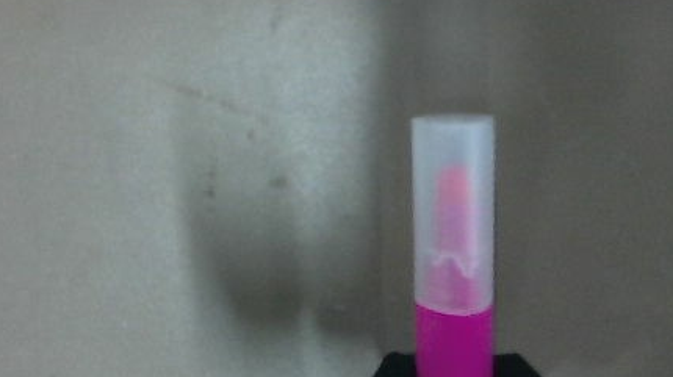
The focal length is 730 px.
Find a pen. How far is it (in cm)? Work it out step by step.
Position in the image: (454, 319)
Endpoints: (415, 310), (493, 310)
Apparent size = 493 - 415 = 78 px
True size: about 1.5 cm
Distance = focal length * true size / apparent size = 730 * 1.5 / 78 = 14.0 cm
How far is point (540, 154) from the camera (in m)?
0.155
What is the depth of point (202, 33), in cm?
15.5
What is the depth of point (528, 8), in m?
0.150
